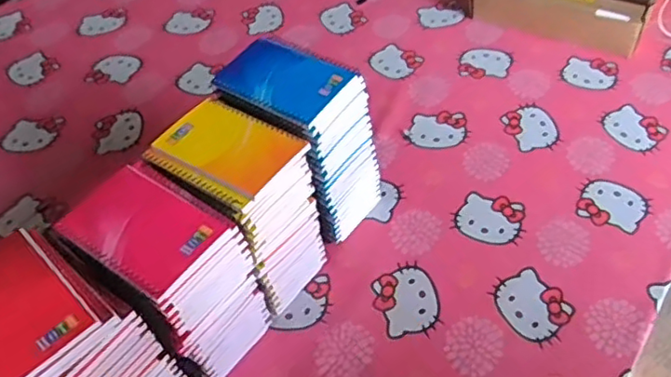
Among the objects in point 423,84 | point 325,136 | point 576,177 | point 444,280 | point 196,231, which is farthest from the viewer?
point 423,84

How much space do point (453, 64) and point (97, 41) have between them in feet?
2.071

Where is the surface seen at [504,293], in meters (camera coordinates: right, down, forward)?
(0.196, 0.120, 0.672)

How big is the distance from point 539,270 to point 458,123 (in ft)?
0.869

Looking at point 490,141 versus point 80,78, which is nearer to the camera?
point 490,141

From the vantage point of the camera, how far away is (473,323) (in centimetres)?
65.7

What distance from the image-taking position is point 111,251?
51.9cm

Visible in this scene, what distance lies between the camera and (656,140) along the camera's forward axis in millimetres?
787

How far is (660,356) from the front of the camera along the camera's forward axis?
1.527 meters

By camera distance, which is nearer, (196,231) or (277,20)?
(196,231)

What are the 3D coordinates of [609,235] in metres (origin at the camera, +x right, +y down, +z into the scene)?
(0.339, 0.057, 0.708)

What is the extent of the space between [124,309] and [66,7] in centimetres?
88.0

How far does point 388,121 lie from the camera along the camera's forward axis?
0.863m

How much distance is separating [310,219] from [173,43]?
0.567 meters

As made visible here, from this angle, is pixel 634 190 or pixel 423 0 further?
pixel 423 0

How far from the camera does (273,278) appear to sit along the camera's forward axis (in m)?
0.651

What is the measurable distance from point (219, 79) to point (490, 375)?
16.51 inches

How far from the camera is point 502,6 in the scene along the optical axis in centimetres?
95.5

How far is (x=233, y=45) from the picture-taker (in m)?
1.040

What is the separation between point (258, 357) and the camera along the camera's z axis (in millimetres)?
667

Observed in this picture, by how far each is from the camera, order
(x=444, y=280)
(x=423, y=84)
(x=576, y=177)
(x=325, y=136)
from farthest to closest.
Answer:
(x=423, y=84), (x=576, y=177), (x=444, y=280), (x=325, y=136)

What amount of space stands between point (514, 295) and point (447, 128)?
0.913 feet

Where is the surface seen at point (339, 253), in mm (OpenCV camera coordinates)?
(8, 79, 735)
